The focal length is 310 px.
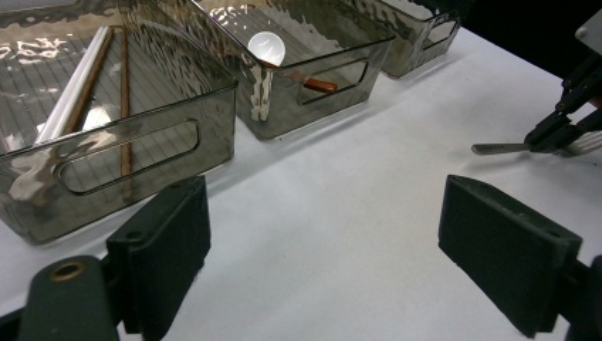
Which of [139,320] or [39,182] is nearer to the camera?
[139,320]

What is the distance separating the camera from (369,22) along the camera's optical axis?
31.5 centimetres

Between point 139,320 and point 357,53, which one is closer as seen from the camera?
point 139,320

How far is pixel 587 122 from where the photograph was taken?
0.28 metres

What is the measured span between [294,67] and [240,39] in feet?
0.65

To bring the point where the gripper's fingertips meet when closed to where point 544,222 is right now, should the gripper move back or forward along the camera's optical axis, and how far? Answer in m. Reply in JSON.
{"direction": "back", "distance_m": 0.047}

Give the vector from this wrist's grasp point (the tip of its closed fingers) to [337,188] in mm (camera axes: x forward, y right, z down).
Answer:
(152, 22, 7)

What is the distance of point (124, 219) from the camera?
0.700 feet

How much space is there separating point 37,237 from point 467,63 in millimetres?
541

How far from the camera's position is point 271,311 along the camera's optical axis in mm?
193

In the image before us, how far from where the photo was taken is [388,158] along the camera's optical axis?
30.0 cm

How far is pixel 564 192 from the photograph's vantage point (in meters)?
0.31

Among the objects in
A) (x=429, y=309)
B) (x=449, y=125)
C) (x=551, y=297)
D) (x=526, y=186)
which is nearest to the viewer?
(x=551, y=297)

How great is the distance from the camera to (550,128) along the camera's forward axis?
0.31 m

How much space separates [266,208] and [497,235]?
184mm

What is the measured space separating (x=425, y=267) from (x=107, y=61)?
363 mm

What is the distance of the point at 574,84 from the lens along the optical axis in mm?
293

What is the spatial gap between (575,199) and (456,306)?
202mm

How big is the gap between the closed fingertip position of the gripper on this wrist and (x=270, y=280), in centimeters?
11.7

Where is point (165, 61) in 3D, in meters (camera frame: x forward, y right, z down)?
(0.306, -0.135, -0.109)

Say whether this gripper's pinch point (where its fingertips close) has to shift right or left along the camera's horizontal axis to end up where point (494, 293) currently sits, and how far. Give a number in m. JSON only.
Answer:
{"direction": "right", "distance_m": 0.038}

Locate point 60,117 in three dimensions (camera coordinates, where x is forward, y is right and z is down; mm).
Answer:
(252, -199, -44)

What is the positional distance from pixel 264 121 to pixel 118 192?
124 millimetres

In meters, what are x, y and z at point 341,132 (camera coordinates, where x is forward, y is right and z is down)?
(0.313, 0.041, -0.039)

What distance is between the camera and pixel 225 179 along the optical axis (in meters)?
0.25

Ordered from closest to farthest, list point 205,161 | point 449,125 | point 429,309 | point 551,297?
point 551,297
point 429,309
point 205,161
point 449,125

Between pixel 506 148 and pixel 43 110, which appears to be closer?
pixel 43 110
